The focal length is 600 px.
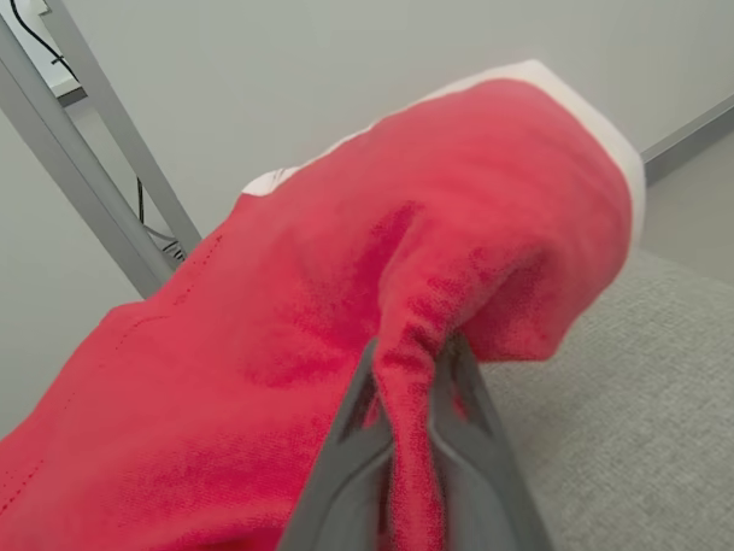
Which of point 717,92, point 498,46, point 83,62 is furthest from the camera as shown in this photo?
point 717,92

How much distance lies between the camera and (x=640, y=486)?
0.441 feet

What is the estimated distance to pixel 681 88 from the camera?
2.324 feet

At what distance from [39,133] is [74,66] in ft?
0.17

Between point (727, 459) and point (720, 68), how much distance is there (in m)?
0.75

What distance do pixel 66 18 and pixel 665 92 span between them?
2.063 ft

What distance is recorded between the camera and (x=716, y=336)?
0.16 m

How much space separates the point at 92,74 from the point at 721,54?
702mm

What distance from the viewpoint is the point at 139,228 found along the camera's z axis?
1.626ft

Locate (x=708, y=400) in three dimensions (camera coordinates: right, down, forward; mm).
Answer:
(89, 33, 148)

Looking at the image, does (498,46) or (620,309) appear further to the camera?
(498,46)

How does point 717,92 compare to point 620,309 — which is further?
point 717,92

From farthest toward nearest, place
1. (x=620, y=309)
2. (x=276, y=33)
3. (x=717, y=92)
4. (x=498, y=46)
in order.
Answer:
1. (x=717, y=92)
2. (x=498, y=46)
3. (x=276, y=33)
4. (x=620, y=309)

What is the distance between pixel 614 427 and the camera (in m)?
0.15

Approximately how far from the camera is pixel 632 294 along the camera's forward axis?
7.48 inches

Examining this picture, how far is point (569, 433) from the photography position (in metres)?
0.15

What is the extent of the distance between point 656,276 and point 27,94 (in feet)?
1.38

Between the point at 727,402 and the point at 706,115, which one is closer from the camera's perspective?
the point at 727,402

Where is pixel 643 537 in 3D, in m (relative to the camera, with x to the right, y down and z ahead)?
(0.061, 0.058, 0.125)

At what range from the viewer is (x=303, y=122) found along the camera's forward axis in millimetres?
523

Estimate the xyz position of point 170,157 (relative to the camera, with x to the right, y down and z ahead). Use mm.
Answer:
(-156, -93, 487)

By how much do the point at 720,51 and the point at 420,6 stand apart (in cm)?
43.2

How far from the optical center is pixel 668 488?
0.433 ft
